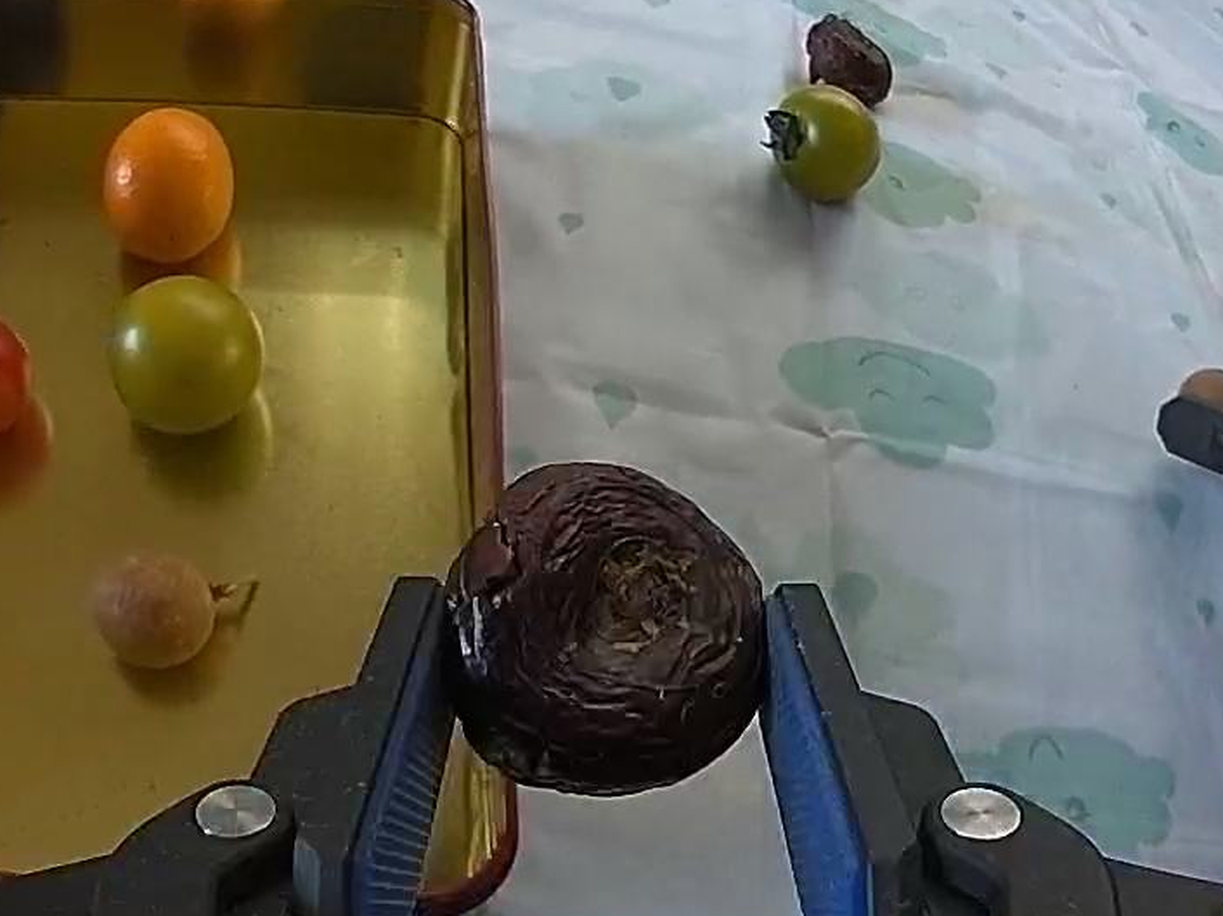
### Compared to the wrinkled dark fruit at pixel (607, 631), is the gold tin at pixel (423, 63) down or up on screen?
up

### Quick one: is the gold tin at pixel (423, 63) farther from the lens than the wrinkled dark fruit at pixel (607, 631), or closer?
farther

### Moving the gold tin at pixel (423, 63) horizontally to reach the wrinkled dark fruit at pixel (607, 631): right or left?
right

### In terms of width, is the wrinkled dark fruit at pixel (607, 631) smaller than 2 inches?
Yes.

